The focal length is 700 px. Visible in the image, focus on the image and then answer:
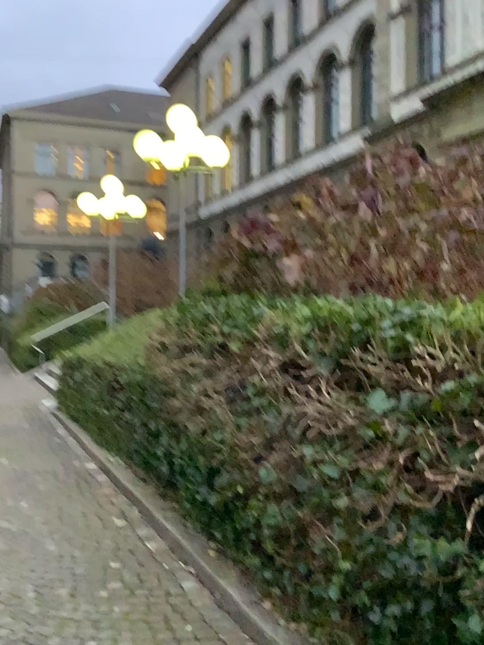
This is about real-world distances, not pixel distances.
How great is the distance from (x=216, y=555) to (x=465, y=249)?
219 centimetres

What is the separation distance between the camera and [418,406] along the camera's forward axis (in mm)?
2521

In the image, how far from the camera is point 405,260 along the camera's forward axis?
395 cm

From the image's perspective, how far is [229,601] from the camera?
3.65 meters

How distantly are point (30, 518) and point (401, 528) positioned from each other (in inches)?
125

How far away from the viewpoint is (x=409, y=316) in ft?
8.97

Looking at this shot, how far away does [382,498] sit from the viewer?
8.61 feet

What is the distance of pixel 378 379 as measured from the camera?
8.99ft

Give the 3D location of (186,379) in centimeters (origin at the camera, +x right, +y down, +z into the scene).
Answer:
(-38, 39, 480)

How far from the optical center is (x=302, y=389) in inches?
129

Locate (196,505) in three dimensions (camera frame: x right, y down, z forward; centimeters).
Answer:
(-28, 111, 431)

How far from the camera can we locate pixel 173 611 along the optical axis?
3.56 m

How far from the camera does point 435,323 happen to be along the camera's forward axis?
2591mm

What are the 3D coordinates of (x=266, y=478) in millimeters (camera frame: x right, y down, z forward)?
(112, 730, 3311)

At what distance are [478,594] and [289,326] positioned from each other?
1.61 meters
